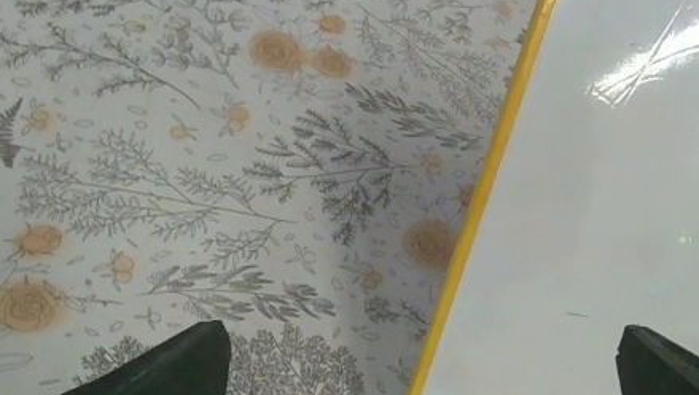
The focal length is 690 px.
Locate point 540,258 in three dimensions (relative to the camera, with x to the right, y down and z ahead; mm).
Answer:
(90, 29, 314)

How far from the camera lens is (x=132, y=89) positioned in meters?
0.462

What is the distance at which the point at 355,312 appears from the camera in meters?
0.417

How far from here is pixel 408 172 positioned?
1.585ft

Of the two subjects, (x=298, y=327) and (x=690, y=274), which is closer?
(x=690, y=274)

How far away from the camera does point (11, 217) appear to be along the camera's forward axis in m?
0.398

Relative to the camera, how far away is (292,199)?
1.471ft

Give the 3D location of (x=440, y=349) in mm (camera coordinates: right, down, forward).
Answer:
(44, 73, 322)

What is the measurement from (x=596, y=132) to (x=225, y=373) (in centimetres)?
21.0

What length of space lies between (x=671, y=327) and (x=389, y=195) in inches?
8.07

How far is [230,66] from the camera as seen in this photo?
1.617ft

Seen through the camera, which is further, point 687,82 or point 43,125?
point 43,125

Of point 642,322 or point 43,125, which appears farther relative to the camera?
point 43,125

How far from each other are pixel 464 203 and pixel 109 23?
0.875ft

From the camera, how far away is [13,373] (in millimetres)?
356

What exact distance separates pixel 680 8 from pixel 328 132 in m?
0.259

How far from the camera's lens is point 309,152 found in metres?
0.471

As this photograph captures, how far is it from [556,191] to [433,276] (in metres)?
0.154

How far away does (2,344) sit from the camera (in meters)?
0.361

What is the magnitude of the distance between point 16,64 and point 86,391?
15.57 inches

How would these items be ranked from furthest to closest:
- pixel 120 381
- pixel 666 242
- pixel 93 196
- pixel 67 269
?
pixel 93 196 > pixel 67 269 > pixel 666 242 > pixel 120 381

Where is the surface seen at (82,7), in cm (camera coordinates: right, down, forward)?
(-17.4, -12.4, 48.7)

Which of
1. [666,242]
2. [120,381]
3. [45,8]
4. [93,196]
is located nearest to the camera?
[120,381]
